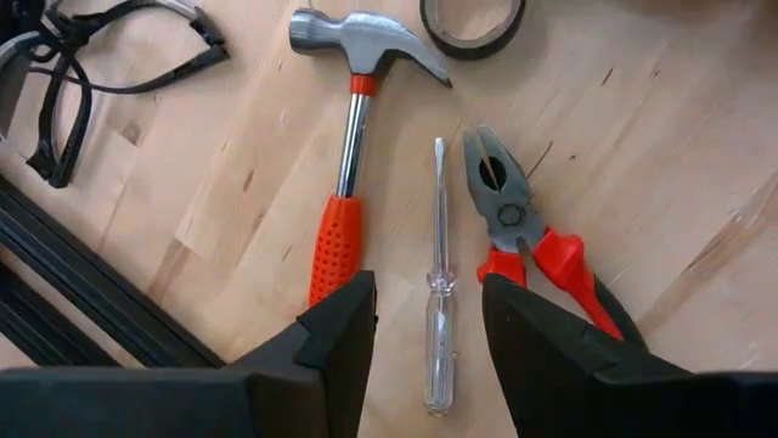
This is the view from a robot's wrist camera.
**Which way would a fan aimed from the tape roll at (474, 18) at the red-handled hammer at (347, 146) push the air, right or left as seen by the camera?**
left

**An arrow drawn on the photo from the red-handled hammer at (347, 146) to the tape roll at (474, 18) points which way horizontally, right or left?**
right

